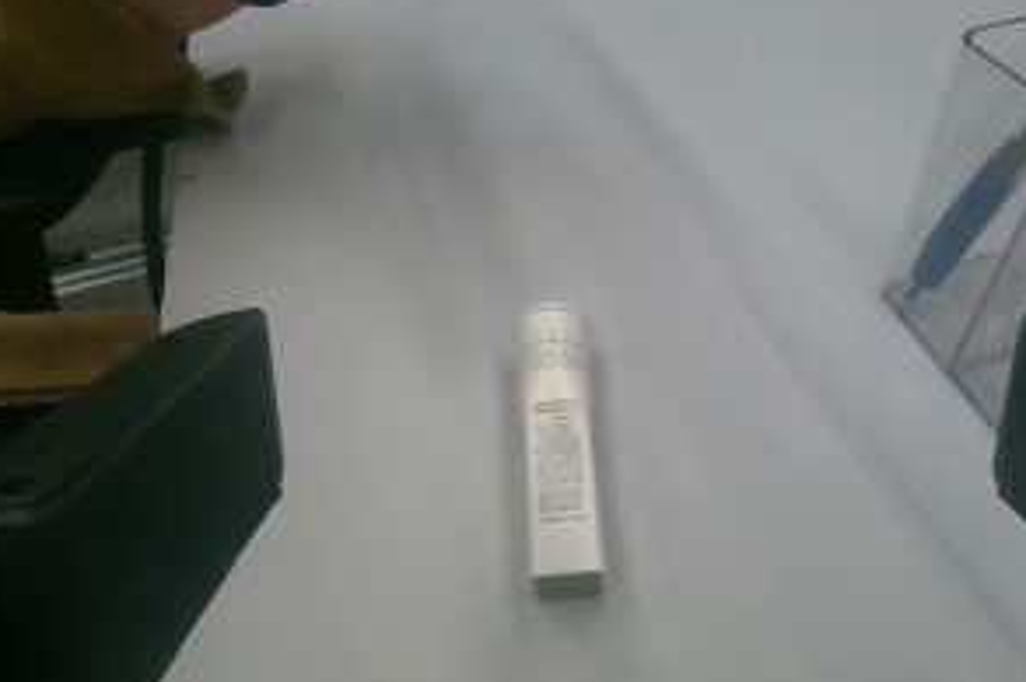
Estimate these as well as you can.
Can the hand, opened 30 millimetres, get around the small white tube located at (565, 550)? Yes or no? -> yes
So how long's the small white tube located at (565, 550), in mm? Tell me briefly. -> Approximately 89 millimetres.
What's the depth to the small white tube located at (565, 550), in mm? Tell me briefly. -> Somewhere near 196 millimetres.
